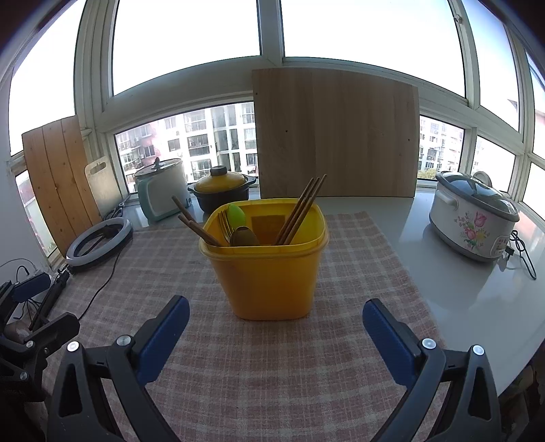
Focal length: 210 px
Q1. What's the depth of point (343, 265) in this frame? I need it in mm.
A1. 377

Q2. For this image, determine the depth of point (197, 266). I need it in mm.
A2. 397

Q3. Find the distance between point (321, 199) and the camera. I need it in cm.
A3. 62.8

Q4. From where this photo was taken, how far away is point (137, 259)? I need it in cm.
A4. 42.1

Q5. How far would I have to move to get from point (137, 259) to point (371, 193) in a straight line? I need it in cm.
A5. 71.3

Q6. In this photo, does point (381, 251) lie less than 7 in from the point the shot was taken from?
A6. No.

